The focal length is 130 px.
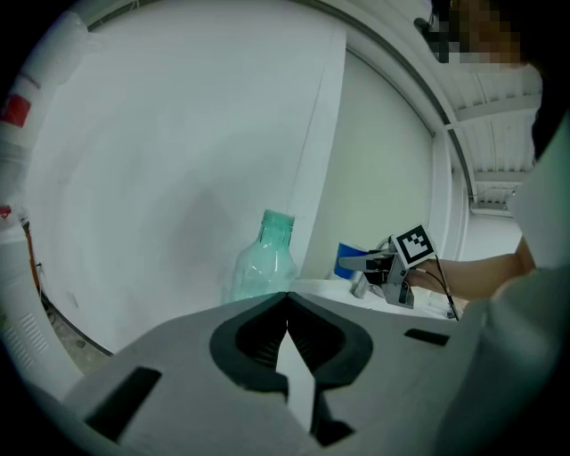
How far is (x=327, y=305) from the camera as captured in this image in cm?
8.4

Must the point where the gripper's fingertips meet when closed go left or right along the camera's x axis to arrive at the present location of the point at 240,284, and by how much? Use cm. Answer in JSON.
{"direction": "left", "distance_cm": 9.5}

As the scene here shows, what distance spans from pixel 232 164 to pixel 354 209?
59.3 cm

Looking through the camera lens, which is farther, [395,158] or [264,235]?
[395,158]

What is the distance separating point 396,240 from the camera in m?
0.195

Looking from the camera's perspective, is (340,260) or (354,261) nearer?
(354,261)

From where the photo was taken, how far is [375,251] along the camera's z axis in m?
0.295

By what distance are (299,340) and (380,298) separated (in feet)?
1.917

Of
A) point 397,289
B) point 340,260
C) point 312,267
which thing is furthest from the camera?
point 312,267

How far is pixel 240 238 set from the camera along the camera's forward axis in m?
0.355

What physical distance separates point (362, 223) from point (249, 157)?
628mm

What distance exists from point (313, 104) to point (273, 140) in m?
0.219

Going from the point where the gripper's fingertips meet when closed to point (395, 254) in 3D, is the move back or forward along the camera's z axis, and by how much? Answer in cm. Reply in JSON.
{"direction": "forward", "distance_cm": 8.5}

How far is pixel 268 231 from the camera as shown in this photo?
0.251m

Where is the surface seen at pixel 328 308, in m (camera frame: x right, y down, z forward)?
(0.028, 0.054, 0.078)

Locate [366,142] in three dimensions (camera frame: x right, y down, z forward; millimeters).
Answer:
(465, -483, 629)

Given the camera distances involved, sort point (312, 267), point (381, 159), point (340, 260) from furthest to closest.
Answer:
point (381, 159), point (312, 267), point (340, 260)

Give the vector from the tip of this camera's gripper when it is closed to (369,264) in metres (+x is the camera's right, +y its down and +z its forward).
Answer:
(0.153, 0.019, 0.120)

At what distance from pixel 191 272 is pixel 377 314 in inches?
16.49

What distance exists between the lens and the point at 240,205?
34.6cm

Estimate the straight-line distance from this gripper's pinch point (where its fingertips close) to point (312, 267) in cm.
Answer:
51.9

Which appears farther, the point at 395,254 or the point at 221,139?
the point at 221,139

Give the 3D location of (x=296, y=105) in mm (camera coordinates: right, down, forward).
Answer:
(35, -398, 350)

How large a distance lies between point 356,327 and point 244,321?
0.059 m

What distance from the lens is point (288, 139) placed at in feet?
1.176

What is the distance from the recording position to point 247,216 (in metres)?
0.354

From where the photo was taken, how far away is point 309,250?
584 mm
